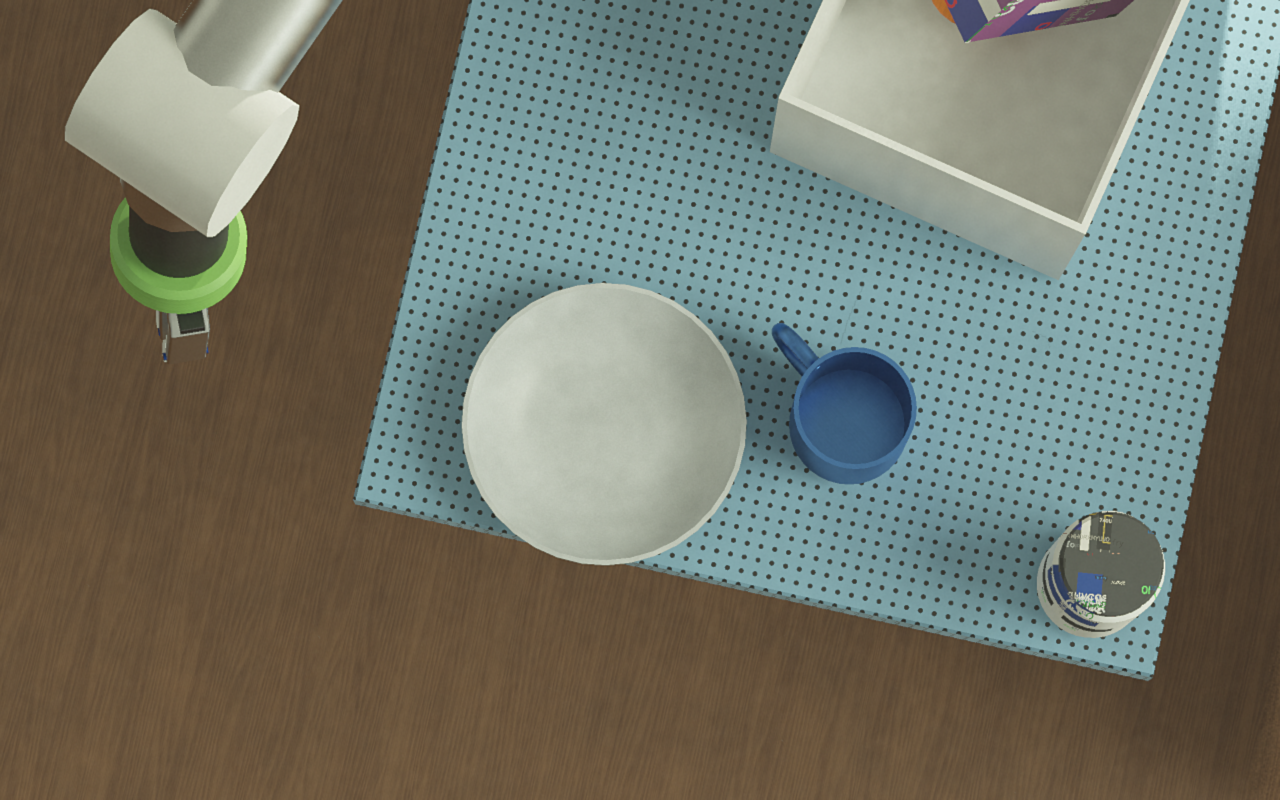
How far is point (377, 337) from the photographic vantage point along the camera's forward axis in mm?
3726

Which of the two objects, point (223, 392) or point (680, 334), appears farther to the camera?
point (223, 392)

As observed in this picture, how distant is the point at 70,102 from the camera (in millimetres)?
3752

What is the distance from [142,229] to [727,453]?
0.565 metres

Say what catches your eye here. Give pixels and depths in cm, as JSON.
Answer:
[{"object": "mug", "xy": [847, 409], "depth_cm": 289.4}]

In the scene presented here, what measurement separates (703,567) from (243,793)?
0.893 m

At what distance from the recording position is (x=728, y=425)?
2.873m

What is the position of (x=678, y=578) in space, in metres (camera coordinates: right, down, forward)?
(0.031, 0.143, 3.700)

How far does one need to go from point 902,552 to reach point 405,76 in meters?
1.006

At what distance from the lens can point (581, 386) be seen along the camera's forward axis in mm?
2895

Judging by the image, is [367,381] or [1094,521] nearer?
[1094,521]

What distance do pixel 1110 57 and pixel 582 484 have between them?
43.2cm

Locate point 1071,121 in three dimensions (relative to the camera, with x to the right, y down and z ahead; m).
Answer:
(0.274, -0.177, 2.921)

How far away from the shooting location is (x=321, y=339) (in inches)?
146.68

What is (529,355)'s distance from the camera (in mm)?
2888

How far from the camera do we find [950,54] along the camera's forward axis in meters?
2.926

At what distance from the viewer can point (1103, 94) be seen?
2923mm
